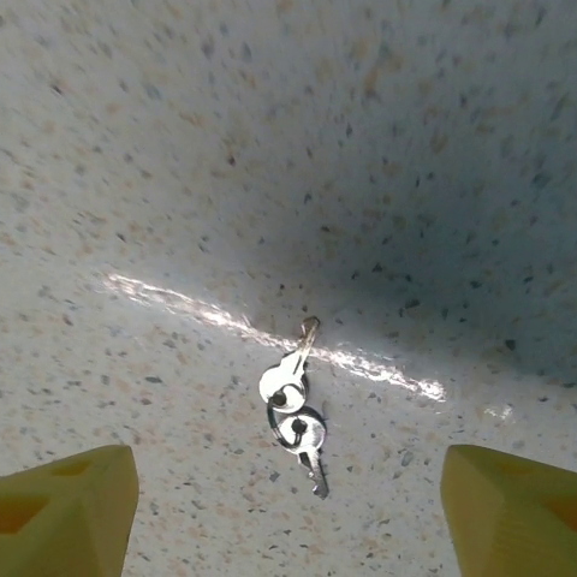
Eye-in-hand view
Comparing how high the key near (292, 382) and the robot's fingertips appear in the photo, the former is higher.
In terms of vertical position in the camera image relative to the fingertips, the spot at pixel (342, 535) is further down.
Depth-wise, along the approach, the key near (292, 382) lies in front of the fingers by 4.2 centimeters.
